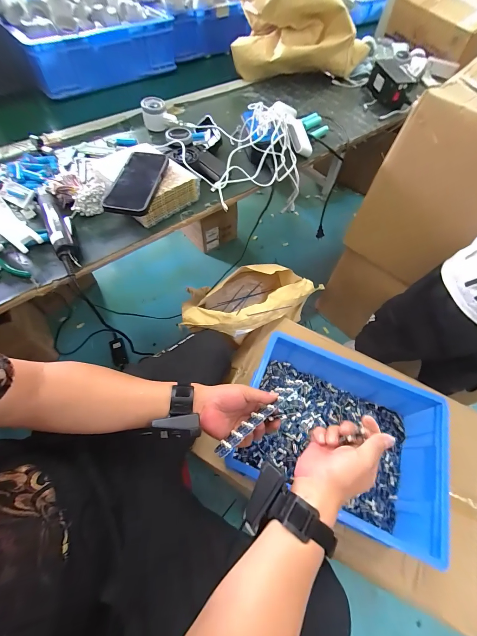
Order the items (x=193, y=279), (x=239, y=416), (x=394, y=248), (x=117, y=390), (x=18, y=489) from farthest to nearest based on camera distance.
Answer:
1. (x=193, y=279)
2. (x=394, y=248)
3. (x=239, y=416)
4. (x=117, y=390)
5. (x=18, y=489)

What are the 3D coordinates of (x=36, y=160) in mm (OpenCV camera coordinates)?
(-432, -337, 581)

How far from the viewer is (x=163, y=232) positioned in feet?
1.733

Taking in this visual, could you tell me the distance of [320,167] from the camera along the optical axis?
1.626m

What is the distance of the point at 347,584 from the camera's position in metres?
0.852

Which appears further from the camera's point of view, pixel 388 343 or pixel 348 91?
pixel 348 91

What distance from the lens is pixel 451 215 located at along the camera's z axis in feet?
2.206

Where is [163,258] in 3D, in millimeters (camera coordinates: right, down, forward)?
(-393, -312, 1425)

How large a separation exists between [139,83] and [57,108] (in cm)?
24.5

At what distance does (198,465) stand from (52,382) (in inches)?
26.45

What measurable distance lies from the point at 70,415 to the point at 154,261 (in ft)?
3.739

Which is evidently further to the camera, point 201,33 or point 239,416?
point 201,33

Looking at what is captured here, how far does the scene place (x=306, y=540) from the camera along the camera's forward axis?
297 mm

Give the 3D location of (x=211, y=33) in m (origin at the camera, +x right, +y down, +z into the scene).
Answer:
(-0.089, -0.936, 0.897)

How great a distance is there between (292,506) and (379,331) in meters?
0.675

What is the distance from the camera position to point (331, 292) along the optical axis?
1.248 meters

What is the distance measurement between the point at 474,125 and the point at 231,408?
28.87 inches

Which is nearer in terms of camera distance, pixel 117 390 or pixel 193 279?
pixel 117 390

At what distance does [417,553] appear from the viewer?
45.6 cm

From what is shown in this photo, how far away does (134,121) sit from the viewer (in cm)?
68.3

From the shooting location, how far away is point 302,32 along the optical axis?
0.755 metres

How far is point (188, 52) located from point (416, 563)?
1472 millimetres

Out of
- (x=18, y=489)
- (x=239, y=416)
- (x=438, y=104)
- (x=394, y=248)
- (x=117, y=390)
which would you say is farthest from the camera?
(x=394, y=248)
